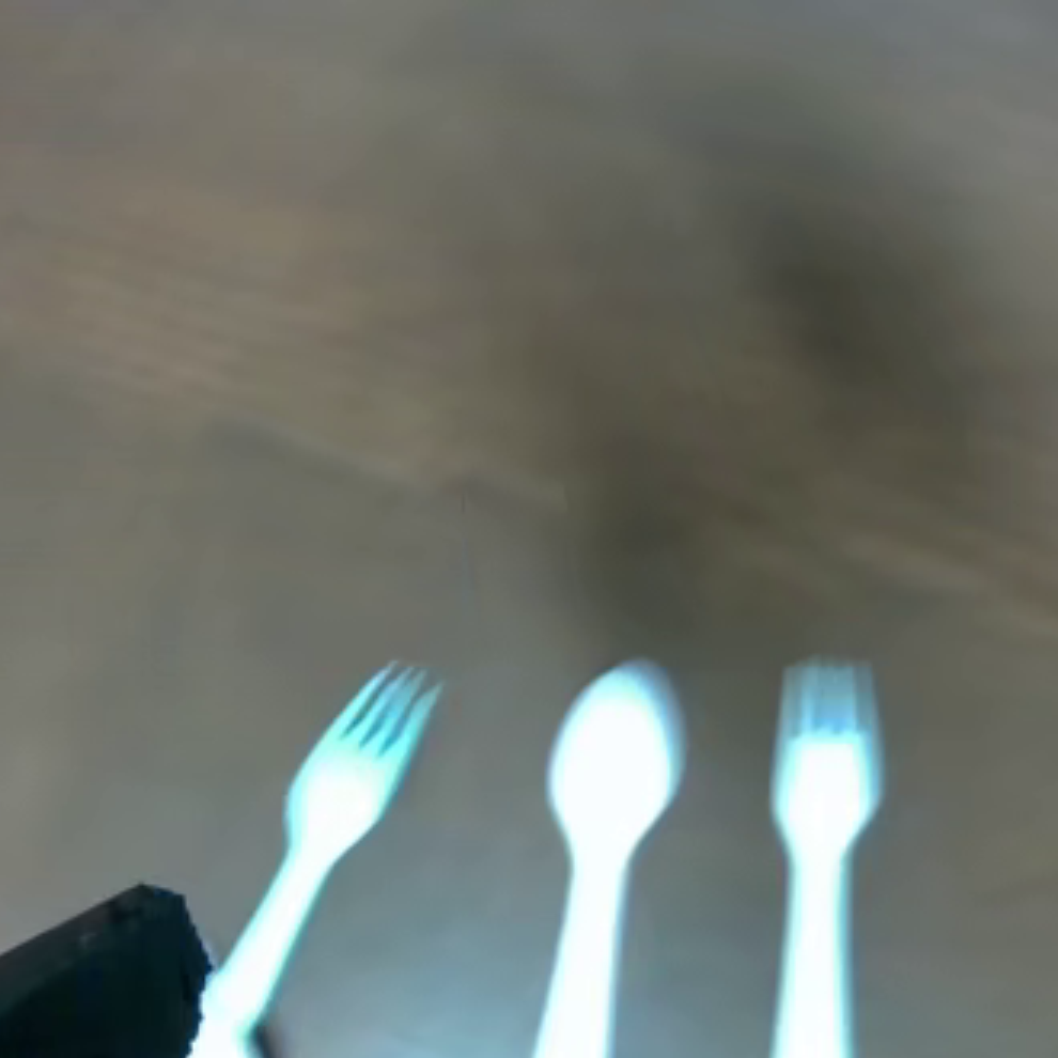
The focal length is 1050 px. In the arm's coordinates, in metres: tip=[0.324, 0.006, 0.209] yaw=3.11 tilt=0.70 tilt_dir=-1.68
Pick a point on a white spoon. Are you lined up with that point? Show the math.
White spoon: at (613, 780)
Spot straight below the gripper: (621, 871)
Error right in the image ~ -0.003 m
Error up in the image ~ 0.026 m
Image right, in the arm's axes = (cos(yaw), sin(yaw)) = (cos(3.11), sin(3.11)) = (-1.000, 0.032)
Image up, in the arm's axes = (-sin(yaw), cos(yaw)) = (-0.032, -1.000)
Move = error right * image right + error up * image up = -0.003 * (-1.000, 0.032) + 0.026 * (-0.032, -1.000) = (0.002, -0.026) m
Target = tip + move = (0.324, 0.006) + (0.002, -0.026) = (0.326, -0.020) m
Distance to move = sqrt(0.002**2 + (-0.026)**2) = 0.026 m
Lined up (within 0.02 m)? 0.026 >= 0.02, so no
